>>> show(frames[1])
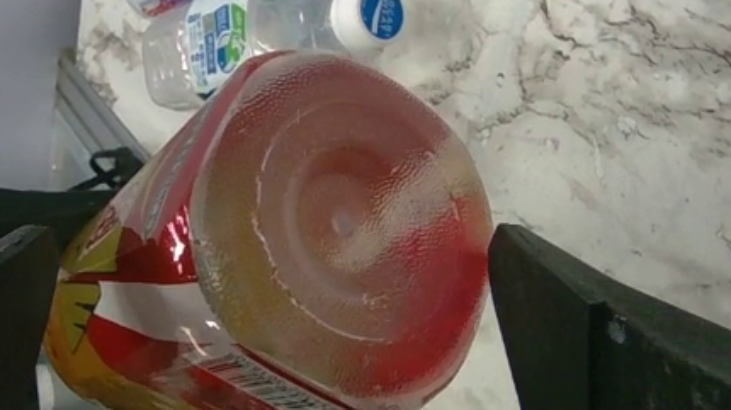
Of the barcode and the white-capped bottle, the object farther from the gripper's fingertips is the white-capped bottle.
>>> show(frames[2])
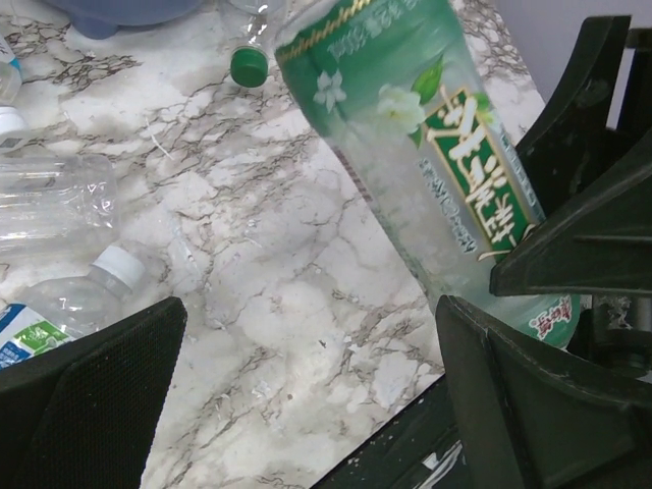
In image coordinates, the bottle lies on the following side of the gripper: left.
